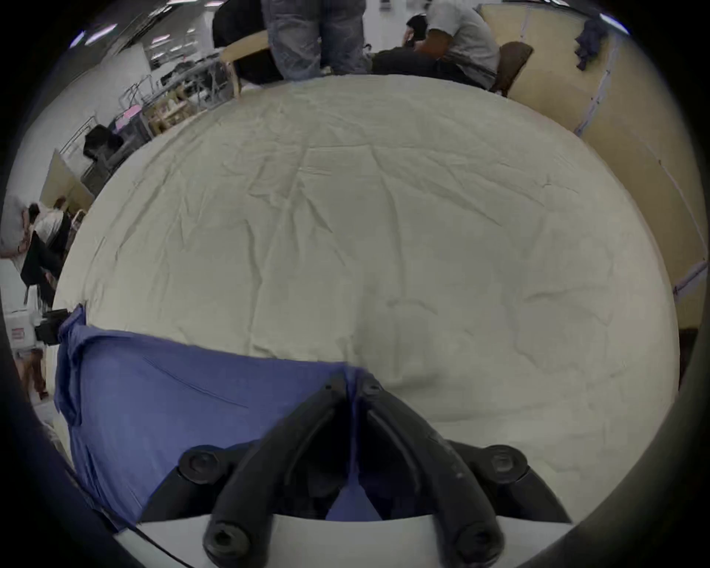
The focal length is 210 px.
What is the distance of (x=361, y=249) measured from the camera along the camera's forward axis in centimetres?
13.2

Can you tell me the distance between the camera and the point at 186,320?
0.121 metres

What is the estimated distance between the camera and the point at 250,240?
14.3cm

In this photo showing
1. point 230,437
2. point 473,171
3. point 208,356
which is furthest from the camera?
point 473,171

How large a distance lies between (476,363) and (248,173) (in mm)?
257

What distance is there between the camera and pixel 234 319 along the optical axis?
11.8 cm

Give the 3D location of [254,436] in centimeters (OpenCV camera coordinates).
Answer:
(-5.6, 8.4, 8.8)

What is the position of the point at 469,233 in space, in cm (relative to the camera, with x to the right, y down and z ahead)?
(8.1, -3.6, 13.2)

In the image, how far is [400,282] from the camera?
121 millimetres

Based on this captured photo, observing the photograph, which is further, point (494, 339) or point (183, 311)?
point (183, 311)

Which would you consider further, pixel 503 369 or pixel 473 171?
pixel 473 171

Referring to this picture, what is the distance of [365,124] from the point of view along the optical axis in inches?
8.27

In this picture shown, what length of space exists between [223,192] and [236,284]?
11.9cm

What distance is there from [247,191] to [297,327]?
0.471 feet

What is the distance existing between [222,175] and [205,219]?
7.4 cm

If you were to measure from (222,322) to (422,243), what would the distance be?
14.1cm

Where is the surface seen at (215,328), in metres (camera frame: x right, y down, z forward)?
(-0.093, 0.029, 0.117)

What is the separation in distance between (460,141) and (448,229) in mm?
149

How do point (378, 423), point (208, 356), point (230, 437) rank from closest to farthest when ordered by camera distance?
point (378, 423) → point (230, 437) → point (208, 356)

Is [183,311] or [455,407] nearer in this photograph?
[455,407]

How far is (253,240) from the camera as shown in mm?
143

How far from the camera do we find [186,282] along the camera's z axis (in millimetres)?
134

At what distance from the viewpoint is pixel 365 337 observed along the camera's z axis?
110 mm
